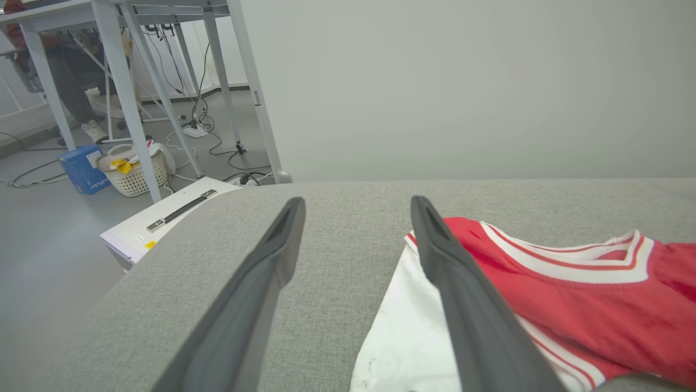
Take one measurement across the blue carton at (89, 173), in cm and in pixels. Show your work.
Real size ≈ 19.3 cm
Opposite edges: (76, 148), (98, 191)
Apparent size = sqrt((98 - 76)^2 + (191 - 148)^2) = 48 px
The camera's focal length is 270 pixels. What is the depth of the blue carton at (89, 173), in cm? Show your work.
Depth = focal length * real size / apparent size = 270 * 19.3 / 48 = 108.6 cm
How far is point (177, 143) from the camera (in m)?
1.493
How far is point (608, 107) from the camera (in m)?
0.493
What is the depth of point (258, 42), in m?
0.523
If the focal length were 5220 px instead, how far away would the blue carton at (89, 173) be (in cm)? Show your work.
Depth = focal length * real size / apparent size = 5220 * 19.3 / 48 = 2098.9 cm
